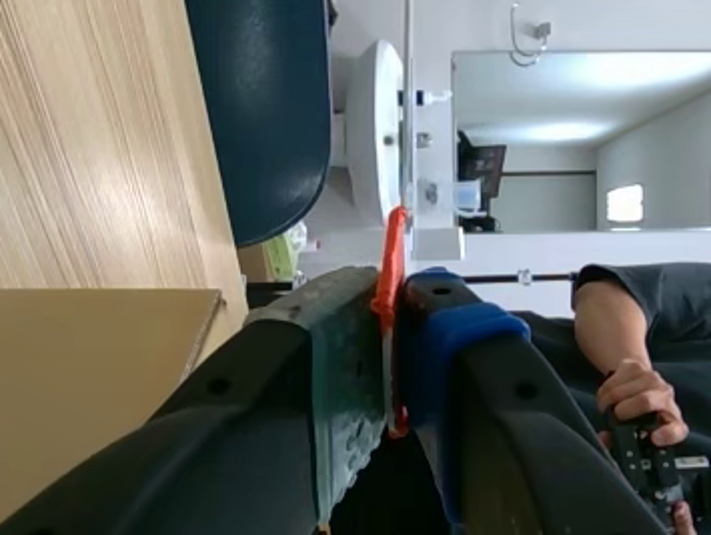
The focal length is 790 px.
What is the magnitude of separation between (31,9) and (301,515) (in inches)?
11.60

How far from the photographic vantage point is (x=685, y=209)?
270.8cm

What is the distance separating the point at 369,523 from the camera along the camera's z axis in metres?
1.005

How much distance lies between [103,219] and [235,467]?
33.2 cm

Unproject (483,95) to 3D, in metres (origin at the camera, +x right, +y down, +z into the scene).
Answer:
(0.456, -0.611, 2.760)

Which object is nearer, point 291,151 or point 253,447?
point 253,447

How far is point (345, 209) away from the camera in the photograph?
100.86 inches

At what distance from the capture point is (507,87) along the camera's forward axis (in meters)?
2.738

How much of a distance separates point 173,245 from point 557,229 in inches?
99.32

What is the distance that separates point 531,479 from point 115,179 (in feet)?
1.209

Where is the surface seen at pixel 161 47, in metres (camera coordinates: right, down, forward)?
(-0.110, -0.126, 0.471)

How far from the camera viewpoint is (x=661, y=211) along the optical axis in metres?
2.744

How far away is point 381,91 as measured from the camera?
230.9cm

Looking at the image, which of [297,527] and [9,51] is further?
[9,51]

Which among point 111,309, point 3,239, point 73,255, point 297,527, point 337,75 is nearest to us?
point 297,527

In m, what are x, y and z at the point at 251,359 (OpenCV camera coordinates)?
(-0.011, 0.010, 0.091)

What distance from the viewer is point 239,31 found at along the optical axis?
0.563 m

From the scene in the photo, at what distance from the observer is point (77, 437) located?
0.601 feet

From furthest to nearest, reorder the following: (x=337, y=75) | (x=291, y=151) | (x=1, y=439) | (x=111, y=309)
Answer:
(x=337, y=75) > (x=291, y=151) > (x=111, y=309) > (x=1, y=439)

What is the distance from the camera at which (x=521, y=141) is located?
2.834 m

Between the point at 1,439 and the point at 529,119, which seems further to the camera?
the point at 529,119

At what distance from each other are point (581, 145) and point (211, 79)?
244.6cm

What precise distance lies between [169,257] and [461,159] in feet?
7.900
